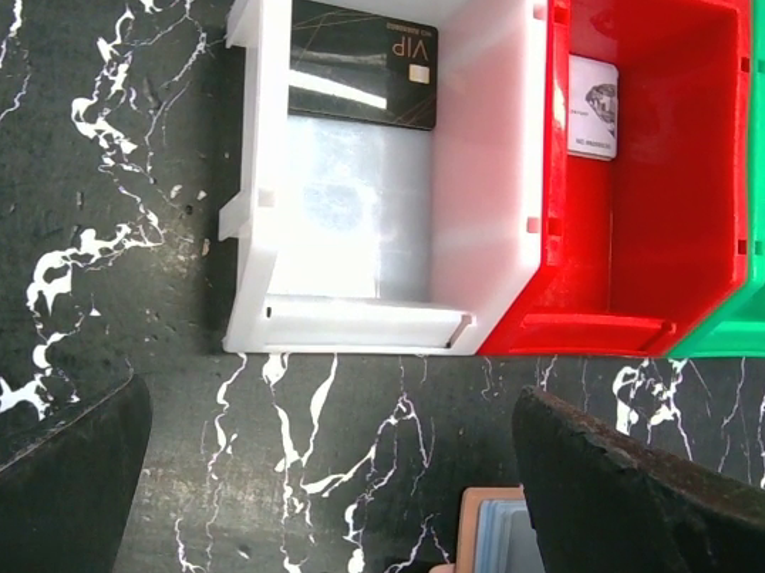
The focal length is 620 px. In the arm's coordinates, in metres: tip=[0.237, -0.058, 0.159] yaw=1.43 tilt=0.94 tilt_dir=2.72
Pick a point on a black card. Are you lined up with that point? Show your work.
Black card: pixel (366, 56)
Going straight down, the gripper lands at: (219, 360)
Gap right in the image ≈ 0.070 m
Gap up in the image ≈ 0.150 m
Image right, in the arm's axes = (cos(yaw), sin(yaw)) = (cos(1.43), sin(1.43)) = (0.140, 0.990)
Image up, in the arm's axes = (-sin(yaw), cos(yaw)) = (-0.990, 0.140)
Move = gap right · image right + gap up · image up = 0.070 · (0.140, 0.990) + 0.150 · (-0.990, 0.140) = (-0.139, 0.090) m
Goal = tip + move = (0.237, -0.058) + (-0.139, 0.090) = (0.098, 0.032) m
Length of the move = √((-0.139)² + 0.090²) = 0.166 m
Lined up (within 0.02 m)? 0.166 ≥ 0.02, so no
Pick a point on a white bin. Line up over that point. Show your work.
White bin: pixel (383, 216)
Going straight down, the gripper lands at: (219, 360)
Gap right in the image ≈ 0.081 m
Gap up in the image ≈ 0.071 m
Image right, in the arm's axes = (cos(yaw), sin(yaw)) = (cos(1.43), sin(1.43)) = (0.140, 0.990)
Image up, in the arm's axes = (-sin(yaw), cos(yaw)) = (-0.990, 0.140)
Move = gap right · image right + gap up · image up = 0.081 · (0.140, 0.990) + 0.071 · (-0.990, 0.140) = (-0.059, 0.090) m
Goal = tip + move = (0.237, -0.058) + (-0.059, 0.090) = (0.178, 0.032) m
Length of the move = √((-0.059)² + 0.090²) = 0.108 m
Lined up before the move (within 0.02 m)? 0.108 ≥ 0.02, so no
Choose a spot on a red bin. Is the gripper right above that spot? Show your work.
Red bin: pixel (646, 212)
Going straight down, the gripper lands at: (219, 360)
Gap right in the image ≈ 0.230 m
Gap up in the image ≈ 0.080 m
Image right, in the arm's axes = (cos(yaw), sin(yaw)) = (cos(1.43), sin(1.43)) = (0.140, 0.990)
Image up, in the arm's axes = (-sin(yaw), cos(yaw)) = (-0.990, 0.140)
Move = gap right · image right + gap up · image up = 0.230 · (0.140, 0.990) + 0.080 · (-0.990, 0.140) = (-0.047, 0.239) m
Goal = tip + move = (0.237, -0.058) + (-0.047, 0.239) = (0.190, 0.181) m
Length of the move = √((-0.047)² + 0.239²) = 0.244 m
Lined up (within 0.02 m)? 0.244 ≥ 0.02, so no
